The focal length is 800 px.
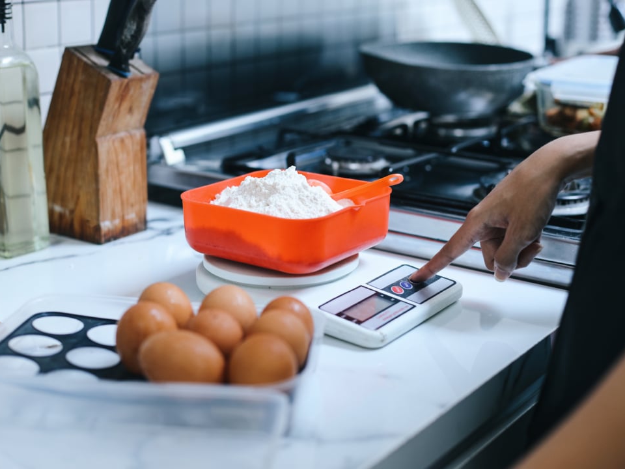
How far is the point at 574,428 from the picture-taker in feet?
1.86

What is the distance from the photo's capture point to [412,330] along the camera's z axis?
2.79 ft

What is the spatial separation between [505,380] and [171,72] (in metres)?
0.92

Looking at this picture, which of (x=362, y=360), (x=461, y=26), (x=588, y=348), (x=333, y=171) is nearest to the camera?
(x=588, y=348)

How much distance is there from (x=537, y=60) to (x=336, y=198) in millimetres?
1317

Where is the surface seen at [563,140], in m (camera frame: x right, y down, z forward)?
(0.26, -0.10, 0.83)

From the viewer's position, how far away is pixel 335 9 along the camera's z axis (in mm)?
1819

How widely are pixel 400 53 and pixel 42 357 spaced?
1183 mm

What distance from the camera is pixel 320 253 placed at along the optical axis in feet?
2.88

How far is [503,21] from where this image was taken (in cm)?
245

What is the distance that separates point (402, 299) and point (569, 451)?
336 millimetres

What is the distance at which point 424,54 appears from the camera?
1.71 m

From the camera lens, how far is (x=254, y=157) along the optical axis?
4.26 feet

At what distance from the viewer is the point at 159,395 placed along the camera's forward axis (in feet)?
1.92

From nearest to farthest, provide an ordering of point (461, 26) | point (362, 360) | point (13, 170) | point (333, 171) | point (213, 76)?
point (362, 360), point (13, 170), point (333, 171), point (213, 76), point (461, 26)

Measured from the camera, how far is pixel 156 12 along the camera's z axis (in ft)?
4.57

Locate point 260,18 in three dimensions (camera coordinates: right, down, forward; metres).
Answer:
(-0.10, -0.43, 1.62)

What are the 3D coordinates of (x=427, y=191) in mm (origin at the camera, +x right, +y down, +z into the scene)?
(176, -65, 1229)

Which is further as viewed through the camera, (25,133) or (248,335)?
(25,133)

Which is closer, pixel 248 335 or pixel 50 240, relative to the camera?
pixel 248 335

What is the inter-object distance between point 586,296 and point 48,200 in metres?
0.77

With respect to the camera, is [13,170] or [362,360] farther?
[13,170]

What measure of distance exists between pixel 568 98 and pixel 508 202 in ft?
2.30
